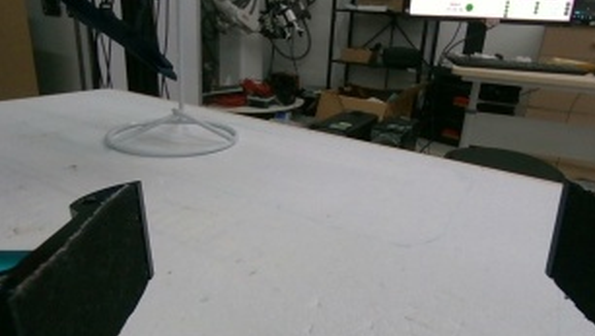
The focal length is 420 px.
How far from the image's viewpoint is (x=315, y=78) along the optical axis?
357.0cm

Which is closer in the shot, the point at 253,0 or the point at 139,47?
the point at 139,47

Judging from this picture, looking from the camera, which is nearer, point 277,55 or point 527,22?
point 527,22

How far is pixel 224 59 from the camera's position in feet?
10.482

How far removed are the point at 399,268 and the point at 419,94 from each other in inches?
110.38

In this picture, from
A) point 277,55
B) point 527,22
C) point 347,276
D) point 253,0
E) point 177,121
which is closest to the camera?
point 347,276

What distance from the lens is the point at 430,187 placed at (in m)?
0.364

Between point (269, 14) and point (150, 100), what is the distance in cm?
254.7

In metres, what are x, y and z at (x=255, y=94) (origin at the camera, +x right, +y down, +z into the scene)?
(-0.310, -0.547, 3.162)

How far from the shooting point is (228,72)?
3218 millimetres

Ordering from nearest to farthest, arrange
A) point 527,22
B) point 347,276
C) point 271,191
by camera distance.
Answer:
point 347,276 → point 271,191 → point 527,22

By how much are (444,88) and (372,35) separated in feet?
2.648

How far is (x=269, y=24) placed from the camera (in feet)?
9.834

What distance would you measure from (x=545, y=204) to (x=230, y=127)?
33.1cm

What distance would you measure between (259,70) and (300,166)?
306.4 centimetres

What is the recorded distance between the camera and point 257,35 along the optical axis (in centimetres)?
322.3

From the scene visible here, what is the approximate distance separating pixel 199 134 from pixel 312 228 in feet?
0.801

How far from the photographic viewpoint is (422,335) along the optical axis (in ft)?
0.628

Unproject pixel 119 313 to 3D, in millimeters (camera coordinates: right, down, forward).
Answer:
(-33, 27, 78)

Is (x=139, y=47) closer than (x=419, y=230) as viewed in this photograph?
No

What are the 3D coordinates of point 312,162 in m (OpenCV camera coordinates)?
(0.014, -0.005, 0.411)

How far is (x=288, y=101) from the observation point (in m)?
3.270

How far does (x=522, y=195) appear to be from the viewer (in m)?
0.359
